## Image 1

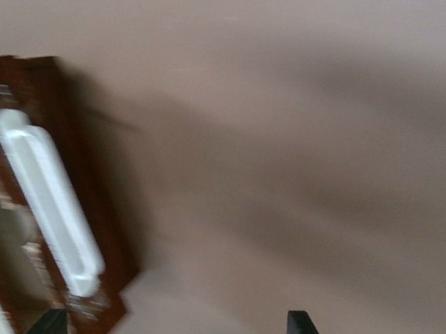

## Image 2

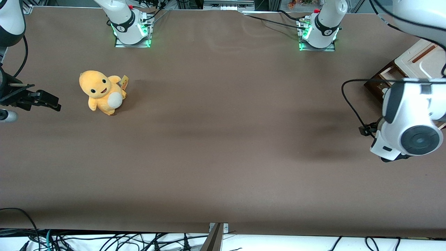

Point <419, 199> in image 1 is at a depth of 38 centimeters.
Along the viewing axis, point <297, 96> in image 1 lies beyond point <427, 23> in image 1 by 7 centimeters.
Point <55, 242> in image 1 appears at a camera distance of 40 centimeters.
